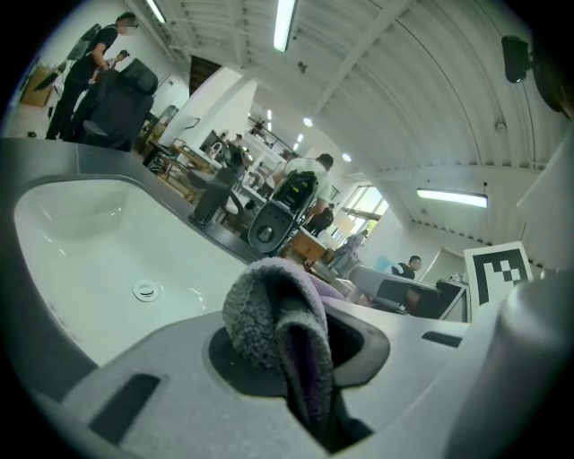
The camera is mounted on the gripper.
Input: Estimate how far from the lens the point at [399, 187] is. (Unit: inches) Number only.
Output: 103
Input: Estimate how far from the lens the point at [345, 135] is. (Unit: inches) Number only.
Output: 93
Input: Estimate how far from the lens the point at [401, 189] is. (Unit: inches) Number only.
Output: 103
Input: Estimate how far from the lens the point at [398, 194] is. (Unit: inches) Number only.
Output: 113
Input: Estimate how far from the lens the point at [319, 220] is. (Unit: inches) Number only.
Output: 118
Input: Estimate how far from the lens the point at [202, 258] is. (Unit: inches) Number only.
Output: 9
